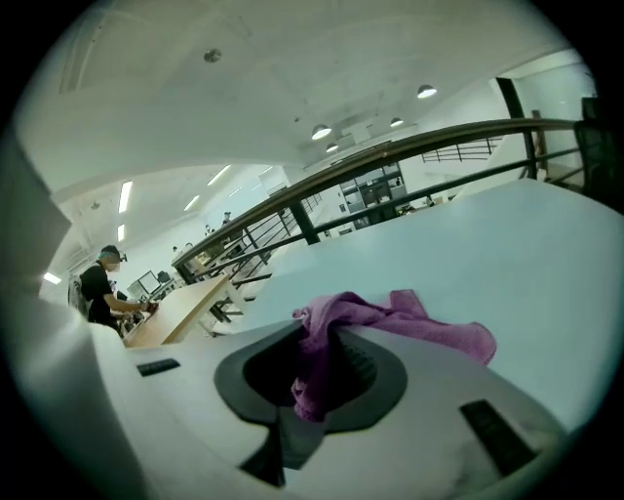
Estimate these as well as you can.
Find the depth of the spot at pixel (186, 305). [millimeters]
683 millimeters
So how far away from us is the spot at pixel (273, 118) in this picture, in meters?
2.744 meters
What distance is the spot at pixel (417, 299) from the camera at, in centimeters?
21.2 centimeters
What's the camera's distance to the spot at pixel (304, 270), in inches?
19.1 inches
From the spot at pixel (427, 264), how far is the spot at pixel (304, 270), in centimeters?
35.2 centimeters
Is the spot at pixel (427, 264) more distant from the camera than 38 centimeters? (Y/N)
N
